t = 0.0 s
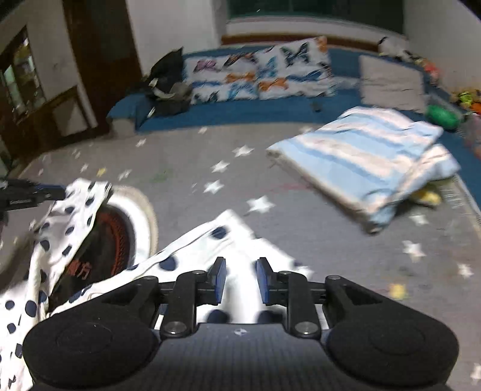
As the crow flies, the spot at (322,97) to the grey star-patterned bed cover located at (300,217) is 156 cm.
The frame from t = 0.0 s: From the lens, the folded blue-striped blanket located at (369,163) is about 24 cm away.
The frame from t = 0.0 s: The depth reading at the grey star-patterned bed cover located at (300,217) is 26 cm.
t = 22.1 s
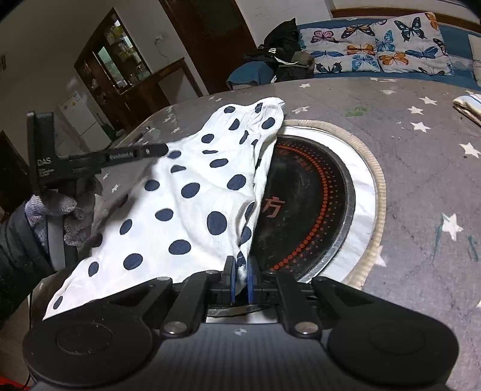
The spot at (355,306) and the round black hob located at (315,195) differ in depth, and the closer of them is the spot at (355,306).
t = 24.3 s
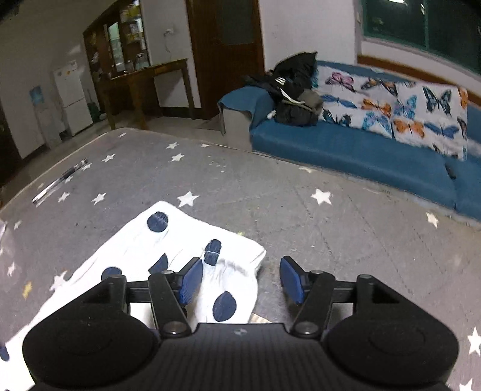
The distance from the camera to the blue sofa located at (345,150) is 98 cm.
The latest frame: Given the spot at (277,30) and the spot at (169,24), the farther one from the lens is the spot at (169,24).
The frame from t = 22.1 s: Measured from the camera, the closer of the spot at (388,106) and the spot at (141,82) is the spot at (388,106).
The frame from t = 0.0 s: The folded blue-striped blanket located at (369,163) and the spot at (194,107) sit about 150 cm from each other.
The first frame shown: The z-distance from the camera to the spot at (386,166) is 22 cm.
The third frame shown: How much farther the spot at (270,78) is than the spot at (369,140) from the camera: 23 cm.
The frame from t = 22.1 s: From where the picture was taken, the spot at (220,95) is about 54 cm away.
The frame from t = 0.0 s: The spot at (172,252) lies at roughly 24 cm from the camera.
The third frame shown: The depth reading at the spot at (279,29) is 148 cm.
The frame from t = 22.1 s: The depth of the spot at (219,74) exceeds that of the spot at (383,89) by 219 cm.
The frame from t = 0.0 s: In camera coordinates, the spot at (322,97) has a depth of 145 cm.
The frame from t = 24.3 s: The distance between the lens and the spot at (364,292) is 7 cm.
